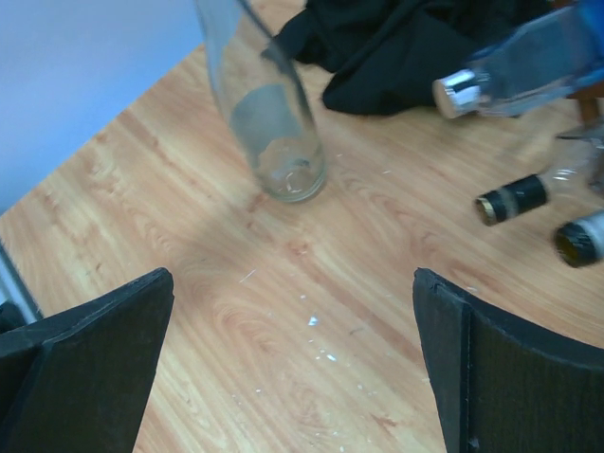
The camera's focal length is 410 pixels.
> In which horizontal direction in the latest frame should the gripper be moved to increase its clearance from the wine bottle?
Left
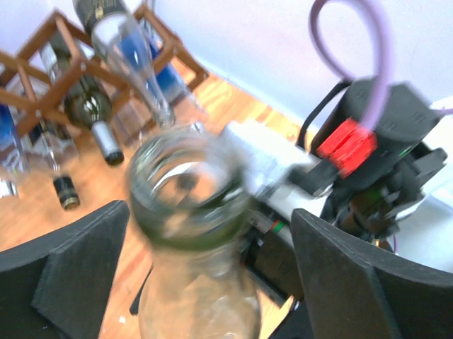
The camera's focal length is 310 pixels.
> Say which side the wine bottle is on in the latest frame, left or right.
Left
